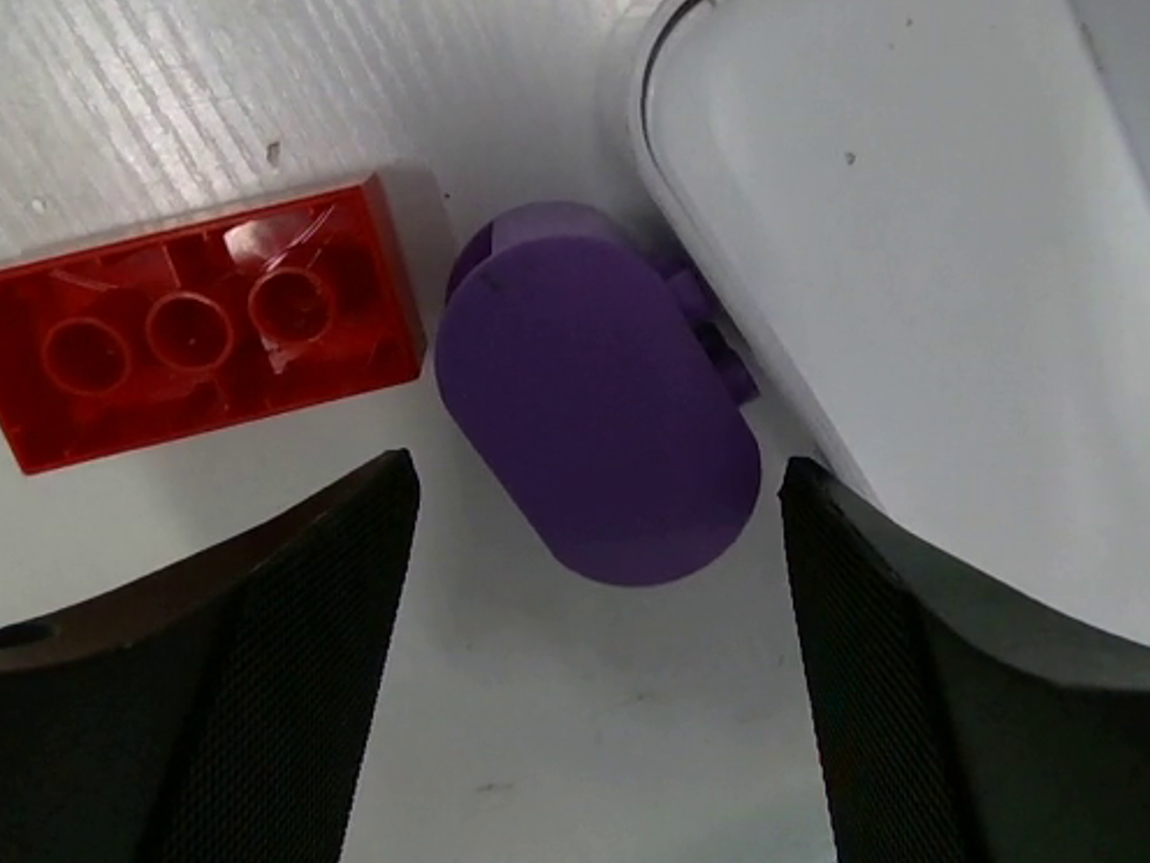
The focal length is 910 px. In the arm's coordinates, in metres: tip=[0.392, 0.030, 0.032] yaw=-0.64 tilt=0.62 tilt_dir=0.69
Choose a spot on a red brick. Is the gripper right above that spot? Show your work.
Red brick: at (182, 346)
Going straight down, the gripper lands at: (593, 470)
Offset right in the image: about -0.063 m
Offset up in the image: about 0.021 m
Image right, in the arm's axes = (cos(yaw), sin(yaw)) = (cos(-0.64), sin(-0.64)) = (0.802, -0.597)
Image up, in the arm's axes = (-sin(yaw), cos(yaw)) = (0.597, 0.802)
Move = offset right * image right + offset up * image up = -0.063 * (0.802, -0.597) + 0.021 * (0.597, 0.802) = (-0.038, 0.054) m
Target = tip + move = (0.392, 0.030) + (-0.038, 0.054) = (0.354, 0.084) m
Distance to move = sqrt((-0.038)^2 + 0.054^2) = 0.066 m
Lined up (within 0.02 m)? 0.066 >= 0.02, so no
